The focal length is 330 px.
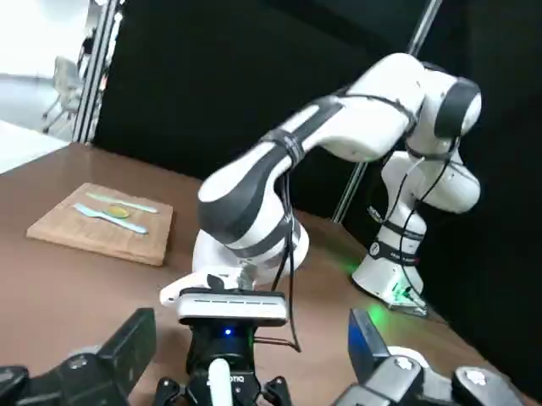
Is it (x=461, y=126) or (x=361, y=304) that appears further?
(x=361, y=304)

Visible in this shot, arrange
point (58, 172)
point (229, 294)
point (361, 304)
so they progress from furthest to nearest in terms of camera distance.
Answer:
point (58, 172) > point (361, 304) > point (229, 294)

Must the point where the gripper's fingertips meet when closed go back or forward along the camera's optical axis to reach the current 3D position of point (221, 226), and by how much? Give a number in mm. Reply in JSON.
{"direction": "forward", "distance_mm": 223}

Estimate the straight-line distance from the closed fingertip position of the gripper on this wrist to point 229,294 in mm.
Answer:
200

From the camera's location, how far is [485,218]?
86.2cm

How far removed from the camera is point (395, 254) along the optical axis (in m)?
0.85

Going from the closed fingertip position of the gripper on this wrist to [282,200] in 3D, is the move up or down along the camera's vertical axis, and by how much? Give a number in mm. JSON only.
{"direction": "up", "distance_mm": 60}

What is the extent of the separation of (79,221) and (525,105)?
1.10 meters

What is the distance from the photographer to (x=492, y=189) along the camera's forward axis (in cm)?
86.5

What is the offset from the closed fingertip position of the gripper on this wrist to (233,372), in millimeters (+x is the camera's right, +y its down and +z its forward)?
(-30, 112, 165)

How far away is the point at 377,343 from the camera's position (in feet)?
0.36

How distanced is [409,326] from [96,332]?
2.239 ft

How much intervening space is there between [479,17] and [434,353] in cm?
103.4

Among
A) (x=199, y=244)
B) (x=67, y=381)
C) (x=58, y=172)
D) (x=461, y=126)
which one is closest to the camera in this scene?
(x=67, y=381)

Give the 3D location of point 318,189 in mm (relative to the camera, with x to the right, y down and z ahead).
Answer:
(208, -82, 1508)

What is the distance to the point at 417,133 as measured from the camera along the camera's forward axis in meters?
0.60

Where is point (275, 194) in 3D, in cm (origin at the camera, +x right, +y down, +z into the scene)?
(0.4, -1.6, 41.7)

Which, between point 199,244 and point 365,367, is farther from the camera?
point 199,244

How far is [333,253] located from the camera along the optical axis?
3.637ft

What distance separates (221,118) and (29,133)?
674mm

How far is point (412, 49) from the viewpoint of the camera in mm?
1318

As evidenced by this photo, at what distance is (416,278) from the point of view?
2.931ft

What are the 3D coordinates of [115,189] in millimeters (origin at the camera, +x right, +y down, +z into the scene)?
(-450, -54, 940)

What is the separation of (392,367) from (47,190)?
0.89 metres

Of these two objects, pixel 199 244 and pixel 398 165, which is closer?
pixel 199 244

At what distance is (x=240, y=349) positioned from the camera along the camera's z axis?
33.4 cm

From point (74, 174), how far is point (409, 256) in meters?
0.96
